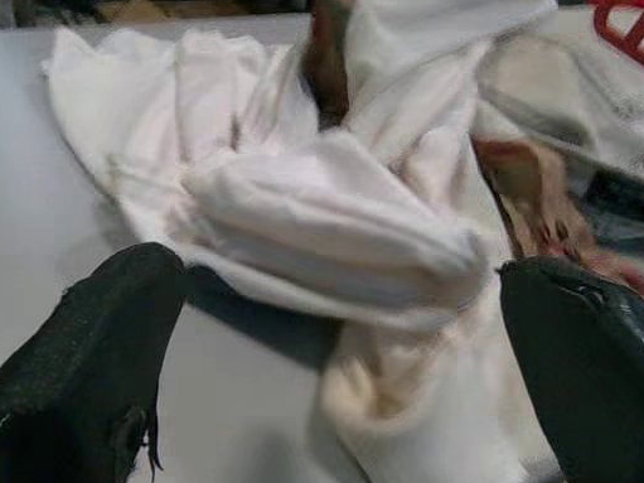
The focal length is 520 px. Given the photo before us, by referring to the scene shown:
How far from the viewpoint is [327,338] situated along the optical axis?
22.3 cm

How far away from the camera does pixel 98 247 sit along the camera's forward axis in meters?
0.270

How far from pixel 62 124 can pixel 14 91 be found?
0.107 meters

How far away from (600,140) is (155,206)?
0.809 feet

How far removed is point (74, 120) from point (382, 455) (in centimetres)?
33.5

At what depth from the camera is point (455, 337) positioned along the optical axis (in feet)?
0.629

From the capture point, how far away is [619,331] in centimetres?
7.0

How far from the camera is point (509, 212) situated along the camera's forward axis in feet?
0.875

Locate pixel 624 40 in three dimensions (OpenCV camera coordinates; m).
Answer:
(0.146, -0.097, 0.254)

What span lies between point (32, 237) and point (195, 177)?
4.61 inches

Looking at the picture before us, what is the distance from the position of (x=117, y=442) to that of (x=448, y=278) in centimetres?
12.8

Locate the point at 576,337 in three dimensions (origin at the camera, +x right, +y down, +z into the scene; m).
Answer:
(0.037, 0.014, 0.078)

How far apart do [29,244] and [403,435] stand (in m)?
0.216

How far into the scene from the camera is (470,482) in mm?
163

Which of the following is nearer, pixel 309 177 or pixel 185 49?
pixel 309 177

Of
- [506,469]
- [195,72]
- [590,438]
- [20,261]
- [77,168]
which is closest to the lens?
[590,438]

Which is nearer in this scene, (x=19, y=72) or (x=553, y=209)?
(x=553, y=209)

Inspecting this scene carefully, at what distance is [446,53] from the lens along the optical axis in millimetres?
319

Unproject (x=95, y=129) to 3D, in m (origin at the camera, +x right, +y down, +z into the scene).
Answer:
(-0.165, -0.082, 0.369)

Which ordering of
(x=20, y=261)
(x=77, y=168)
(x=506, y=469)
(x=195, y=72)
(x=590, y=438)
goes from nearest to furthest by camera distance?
(x=590, y=438)
(x=506, y=469)
(x=20, y=261)
(x=77, y=168)
(x=195, y=72)

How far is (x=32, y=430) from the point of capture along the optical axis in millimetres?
57

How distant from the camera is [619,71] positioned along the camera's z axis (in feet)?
1.072

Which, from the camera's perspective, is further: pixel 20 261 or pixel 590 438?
pixel 20 261
